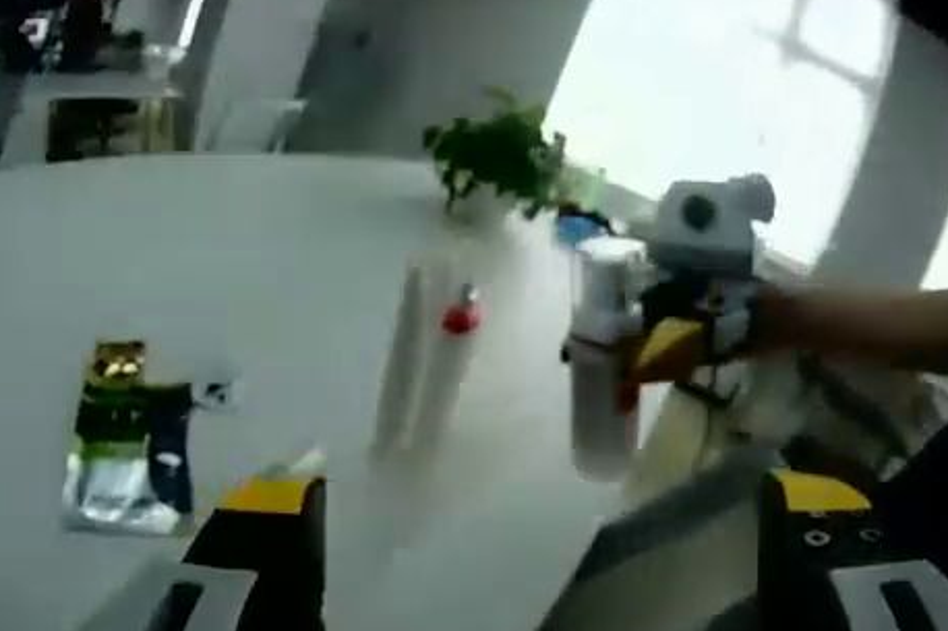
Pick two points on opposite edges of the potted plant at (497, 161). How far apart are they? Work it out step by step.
Physical size: about 30.7 cm
Endpoints: (469, 118), (534, 216)
Apparent size = sqrt((534 - 469)^2 + (216 - 118)^2) = 118 px
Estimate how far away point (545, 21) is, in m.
2.442
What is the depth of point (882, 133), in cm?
176.2
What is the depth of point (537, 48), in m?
2.501
